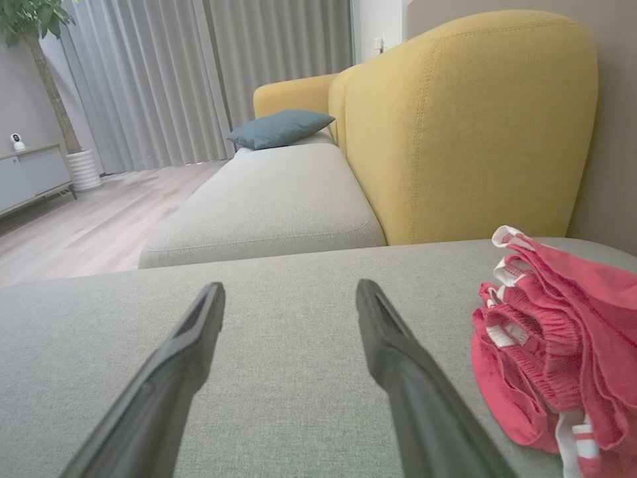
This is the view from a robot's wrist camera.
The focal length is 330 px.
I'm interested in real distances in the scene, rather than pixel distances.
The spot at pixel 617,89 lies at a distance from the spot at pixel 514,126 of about 161 millimetres.
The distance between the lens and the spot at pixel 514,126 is 544 millimetres.
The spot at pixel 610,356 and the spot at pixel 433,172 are 434 millimetres apart.
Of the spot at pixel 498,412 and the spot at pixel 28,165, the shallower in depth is the spot at pixel 498,412.
